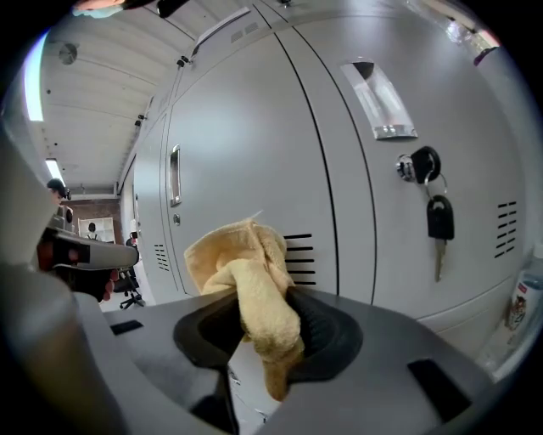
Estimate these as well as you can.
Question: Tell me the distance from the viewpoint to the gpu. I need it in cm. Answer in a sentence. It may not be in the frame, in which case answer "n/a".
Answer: n/a

